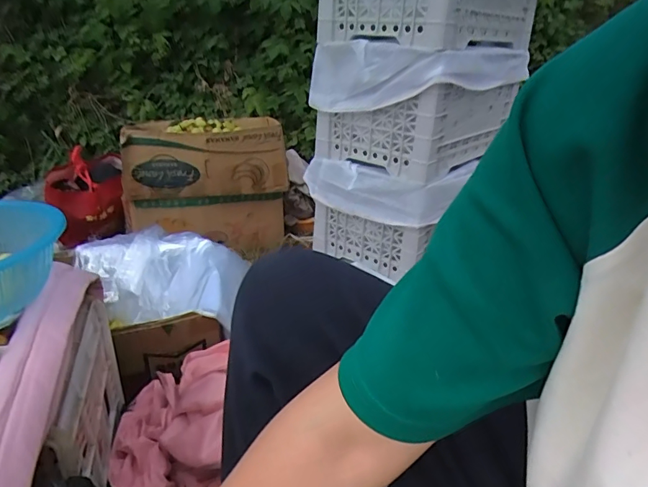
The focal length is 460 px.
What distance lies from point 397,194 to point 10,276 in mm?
660

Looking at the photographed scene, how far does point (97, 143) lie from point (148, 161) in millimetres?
792

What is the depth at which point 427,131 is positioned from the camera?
0.847 m

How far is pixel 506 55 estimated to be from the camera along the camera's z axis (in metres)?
0.982

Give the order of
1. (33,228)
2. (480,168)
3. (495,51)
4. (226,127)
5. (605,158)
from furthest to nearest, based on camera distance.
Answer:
(226,127), (495,51), (33,228), (480,168), (605,158)

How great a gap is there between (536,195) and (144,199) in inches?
58.58

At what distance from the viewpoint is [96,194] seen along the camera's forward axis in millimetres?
1561

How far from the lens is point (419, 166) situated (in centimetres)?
87.4

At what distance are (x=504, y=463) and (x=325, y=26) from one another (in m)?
0.853

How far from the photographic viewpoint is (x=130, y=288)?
1106 mm

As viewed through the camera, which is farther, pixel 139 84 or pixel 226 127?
pixel 139 84

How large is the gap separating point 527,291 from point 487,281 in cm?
1.9

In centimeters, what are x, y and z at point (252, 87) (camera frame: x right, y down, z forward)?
(-34.7, -76.2, 222.2)

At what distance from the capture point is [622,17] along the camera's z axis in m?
0.199

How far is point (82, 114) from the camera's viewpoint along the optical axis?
200.1cm

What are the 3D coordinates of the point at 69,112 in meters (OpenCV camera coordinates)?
(-1.160, -0.599, 2.078)

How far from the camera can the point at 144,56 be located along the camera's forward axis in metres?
2.032

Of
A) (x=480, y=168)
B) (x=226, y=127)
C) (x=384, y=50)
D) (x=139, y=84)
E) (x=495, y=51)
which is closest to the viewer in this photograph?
(x=480, y=168)

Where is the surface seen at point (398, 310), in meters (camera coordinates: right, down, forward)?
(0.043, 0.039, 0.266)

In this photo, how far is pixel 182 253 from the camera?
3.865 feet

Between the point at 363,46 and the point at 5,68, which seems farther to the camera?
the point at 5,68

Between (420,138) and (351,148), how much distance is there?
181 mm

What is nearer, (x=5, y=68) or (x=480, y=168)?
(x=480, y=168)
